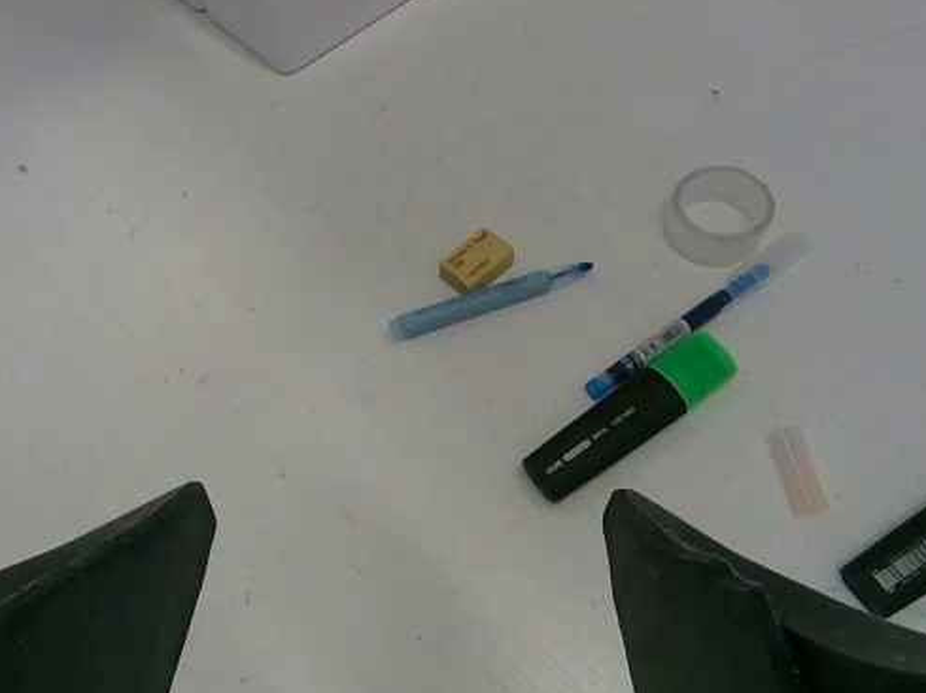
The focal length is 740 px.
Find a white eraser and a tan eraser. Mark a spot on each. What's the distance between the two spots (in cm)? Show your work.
White eraser: pixel (796, 473), depth ≈ 31.7 cm
Tan eraser: pixel (475, 261), depth ≈ 36.6 cm
Offset across the image ≈ 17.0 cm
Depth offset = 36.6 - 31.7 = 4.9 cm
Distance = sqrt(offset across the image^2 + depth offset^2) = sqrt(17.0^2 + 4.9^2) = 17.7 cm
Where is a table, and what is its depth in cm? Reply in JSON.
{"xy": [409, 508], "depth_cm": 32.2}
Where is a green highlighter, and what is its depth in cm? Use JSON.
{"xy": [630, 416], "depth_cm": 31.9}
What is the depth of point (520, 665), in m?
0.290
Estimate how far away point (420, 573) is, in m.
0.309
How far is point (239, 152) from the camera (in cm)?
42.9
